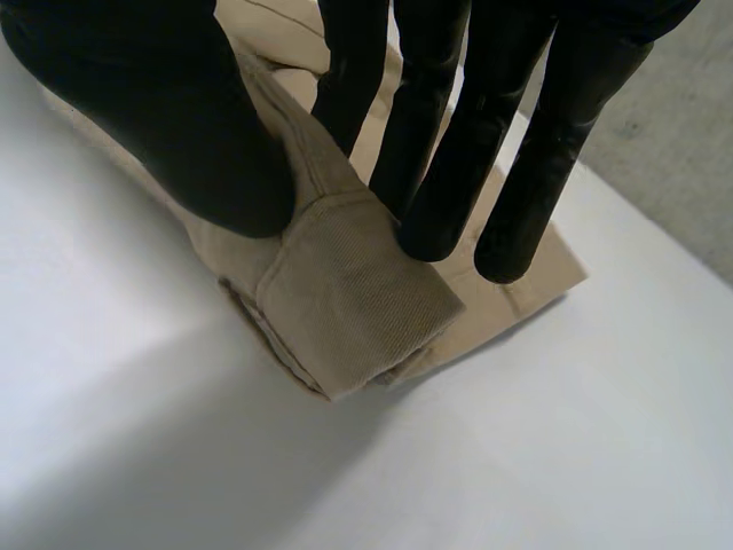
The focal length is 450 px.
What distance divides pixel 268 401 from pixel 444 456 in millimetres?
88

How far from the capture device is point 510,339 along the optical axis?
292 millimetres

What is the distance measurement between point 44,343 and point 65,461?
47mm

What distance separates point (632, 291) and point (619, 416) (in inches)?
7.24

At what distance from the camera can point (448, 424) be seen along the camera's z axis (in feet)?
0.739

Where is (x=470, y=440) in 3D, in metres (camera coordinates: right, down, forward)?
(0.054, 0.085, 0.225)

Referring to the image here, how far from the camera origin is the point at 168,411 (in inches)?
6.75

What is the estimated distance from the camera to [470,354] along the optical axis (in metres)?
0.266

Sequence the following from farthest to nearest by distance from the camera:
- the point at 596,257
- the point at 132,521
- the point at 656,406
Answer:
the point at 596,257 → the point at 656,406 → the point at 132,521

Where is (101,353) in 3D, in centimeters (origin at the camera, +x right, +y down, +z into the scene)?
(-10.2, 3.2, 17.5)

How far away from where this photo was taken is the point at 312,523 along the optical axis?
168 mm

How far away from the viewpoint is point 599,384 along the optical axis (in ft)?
1.010

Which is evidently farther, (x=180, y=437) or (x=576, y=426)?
(x=576, y=426)

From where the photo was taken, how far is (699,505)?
10.88 inches

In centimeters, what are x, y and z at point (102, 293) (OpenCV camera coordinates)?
(-11.0, 1.0, 19.0)

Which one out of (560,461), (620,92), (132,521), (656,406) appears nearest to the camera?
(132,521)

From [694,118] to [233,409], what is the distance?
2.145 ft

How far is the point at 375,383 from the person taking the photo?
22.4 centimetres

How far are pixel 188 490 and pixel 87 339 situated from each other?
7.1 centimetres

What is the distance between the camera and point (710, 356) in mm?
424

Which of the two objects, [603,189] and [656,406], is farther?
[603,189]

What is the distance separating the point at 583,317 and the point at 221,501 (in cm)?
30.1
